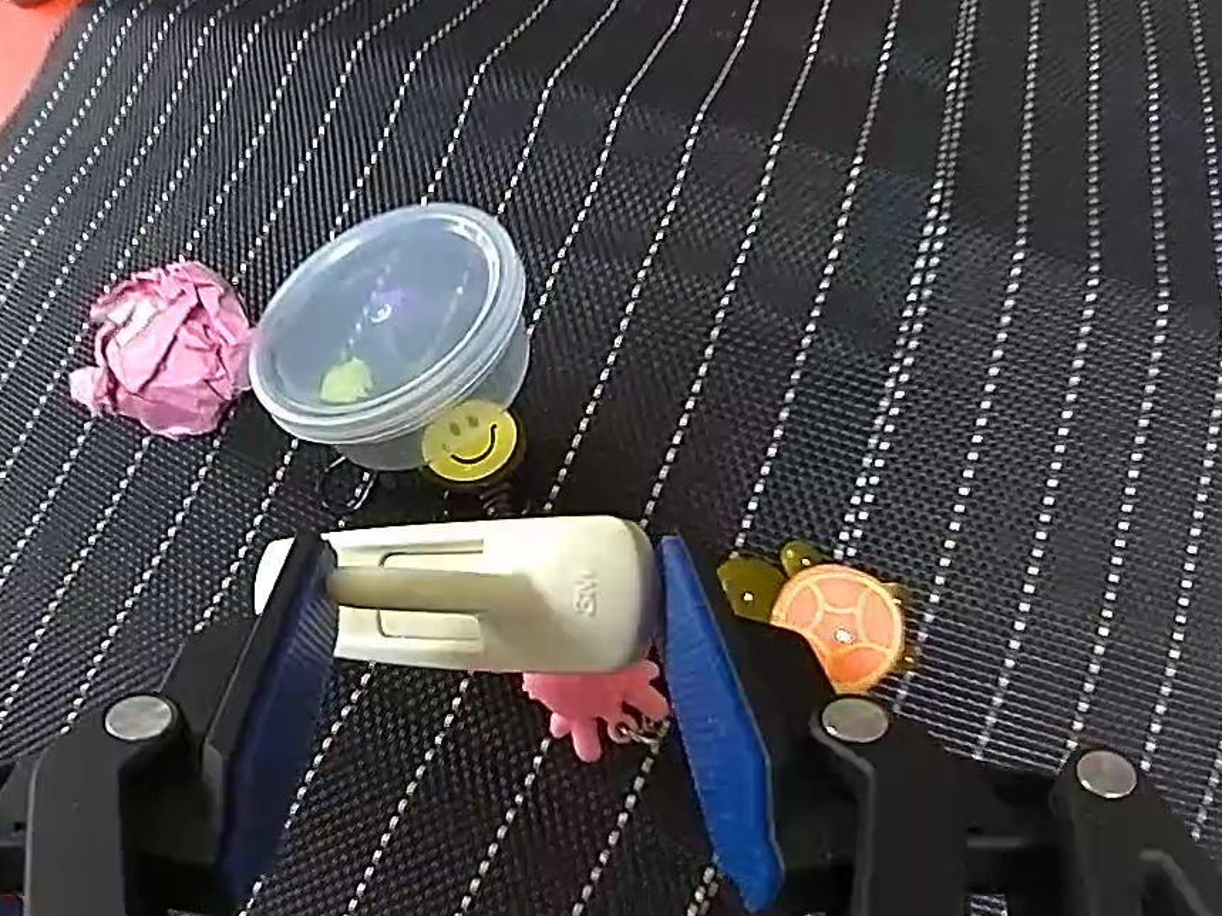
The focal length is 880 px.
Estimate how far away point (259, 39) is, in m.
0.259
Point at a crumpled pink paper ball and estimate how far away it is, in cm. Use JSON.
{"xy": [171, 350], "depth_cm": 18.3}
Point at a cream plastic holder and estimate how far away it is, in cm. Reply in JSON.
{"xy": [491, 599], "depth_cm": 12.1}
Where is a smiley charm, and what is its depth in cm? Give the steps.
Location: (470, 443)
Edges: (433, 476), (514, 415)
Apparent size = √((514 − 433)² + (476 − 415)²) = 101 px
Real size ≈ 2.0 cm
Depth = focal length × real size ÷ apparent size = 880 × 2.0 ÷ 101 = 17.4 cm
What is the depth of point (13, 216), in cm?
25.7
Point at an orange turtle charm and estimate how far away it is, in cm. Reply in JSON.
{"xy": [840, 606], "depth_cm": 14.7}
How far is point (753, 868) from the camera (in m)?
0.068
